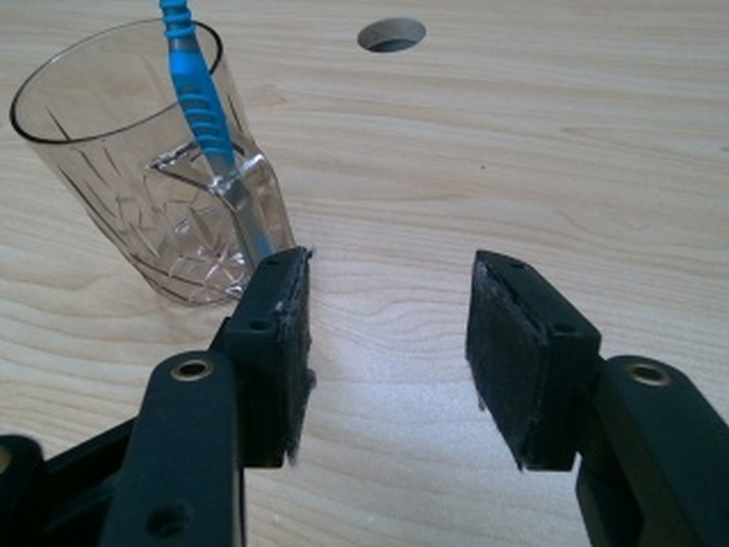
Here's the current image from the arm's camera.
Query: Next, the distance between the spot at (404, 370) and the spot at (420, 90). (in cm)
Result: 19.3 centimetres
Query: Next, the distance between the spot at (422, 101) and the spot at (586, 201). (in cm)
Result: 12.1 centimetres
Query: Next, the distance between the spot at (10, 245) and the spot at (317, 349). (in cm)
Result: 20.2 centimetres
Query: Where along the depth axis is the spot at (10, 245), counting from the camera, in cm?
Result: 27.7 centimetres
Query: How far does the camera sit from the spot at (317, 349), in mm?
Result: 210 millimetres
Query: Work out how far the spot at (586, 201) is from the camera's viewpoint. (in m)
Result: 0.241 metres
